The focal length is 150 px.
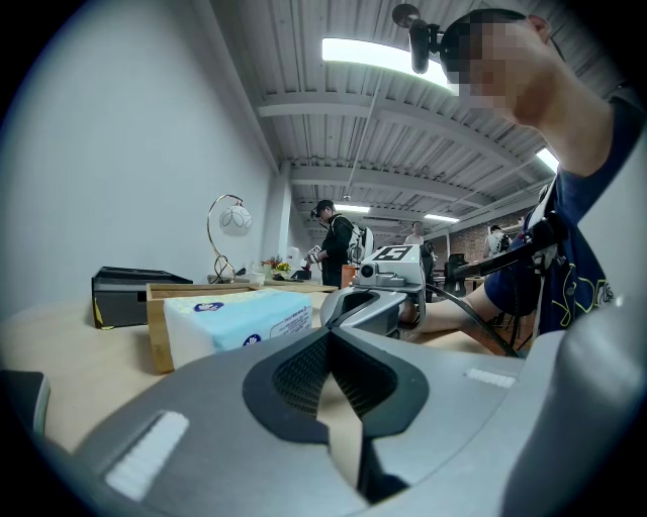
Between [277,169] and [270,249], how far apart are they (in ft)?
4.900

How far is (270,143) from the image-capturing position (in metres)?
1.998

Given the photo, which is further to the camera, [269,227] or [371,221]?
[371,221]

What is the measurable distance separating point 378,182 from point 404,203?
1.566 metres

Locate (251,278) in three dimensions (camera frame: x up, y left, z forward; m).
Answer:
(-0.096, 0.329, 0.641)

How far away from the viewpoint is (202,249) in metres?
1.166

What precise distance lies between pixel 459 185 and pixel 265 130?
434.6 centimetres

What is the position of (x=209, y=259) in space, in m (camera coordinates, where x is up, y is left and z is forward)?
(-0.022, 1.100, 1.260)

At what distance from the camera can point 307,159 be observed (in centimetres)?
278.0

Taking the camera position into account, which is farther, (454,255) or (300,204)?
(300,204)

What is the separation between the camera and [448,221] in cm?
420.8

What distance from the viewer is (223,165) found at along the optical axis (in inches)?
51.14

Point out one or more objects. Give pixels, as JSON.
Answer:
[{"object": "pack", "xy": [237, 320]}]

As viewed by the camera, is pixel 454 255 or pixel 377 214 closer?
pixel 454 255

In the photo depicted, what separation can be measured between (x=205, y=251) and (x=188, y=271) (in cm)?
25.8

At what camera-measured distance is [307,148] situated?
2.499 metres

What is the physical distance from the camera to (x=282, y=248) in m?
2.700

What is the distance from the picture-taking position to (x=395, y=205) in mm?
4157
